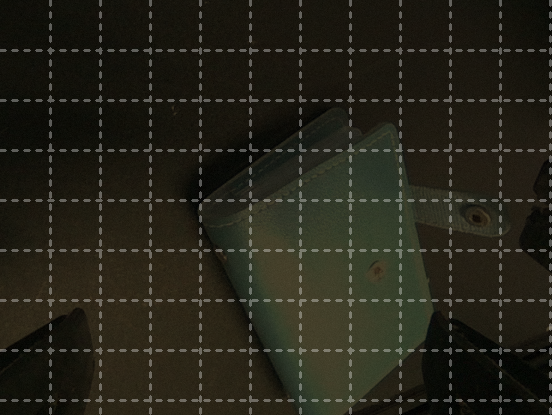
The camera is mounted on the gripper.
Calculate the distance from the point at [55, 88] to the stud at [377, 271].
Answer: Roughly 5.0 inches in a straight line.
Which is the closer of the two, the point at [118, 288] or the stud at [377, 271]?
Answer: The point at [118, 288] is closer to the camera.
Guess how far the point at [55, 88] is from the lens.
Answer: About 4.4 inches from the camera.
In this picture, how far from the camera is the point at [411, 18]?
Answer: Maybe 7.6 inches.
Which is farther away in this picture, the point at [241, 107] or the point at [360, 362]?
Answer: The more distant is the point at [360, 362].
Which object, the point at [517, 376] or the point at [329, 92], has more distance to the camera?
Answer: The point at [329, 92] is more distant.
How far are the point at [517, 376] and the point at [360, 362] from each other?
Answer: About 4.7 inches.
